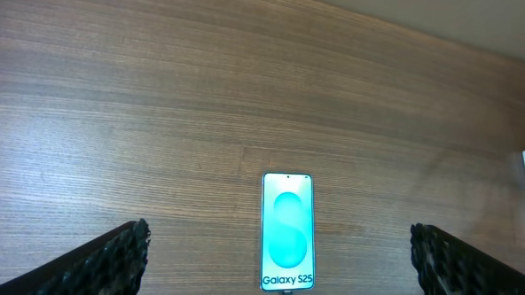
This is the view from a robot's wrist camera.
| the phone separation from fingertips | 11.5 in |
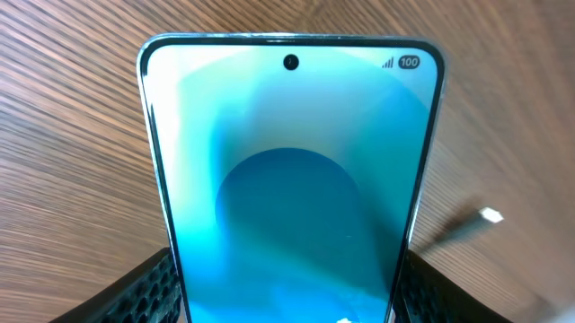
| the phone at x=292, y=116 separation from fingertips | 2.0 in |
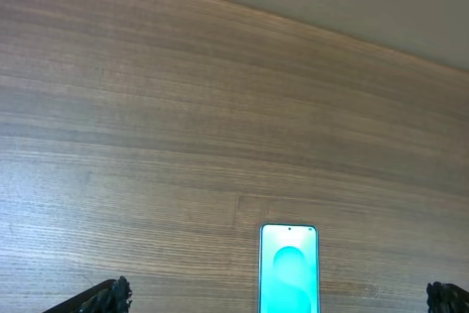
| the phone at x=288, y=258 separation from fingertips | 11.5 in |
